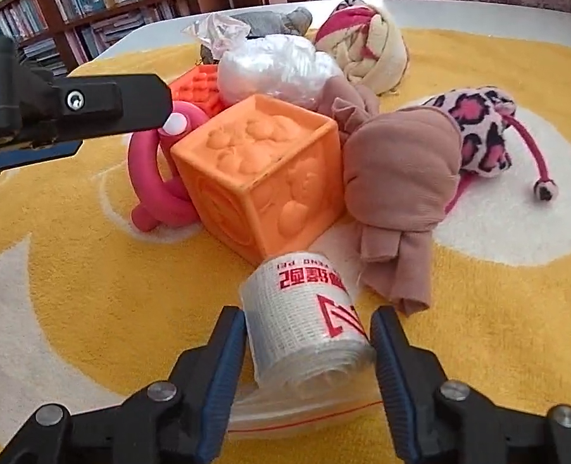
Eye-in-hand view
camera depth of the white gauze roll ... 10.8 cm.
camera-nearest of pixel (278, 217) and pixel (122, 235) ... Pixel (278, 217).
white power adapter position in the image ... White power adapter not visible.
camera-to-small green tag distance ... No small green tag visible.
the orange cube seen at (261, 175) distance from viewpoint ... 14.1 cm.
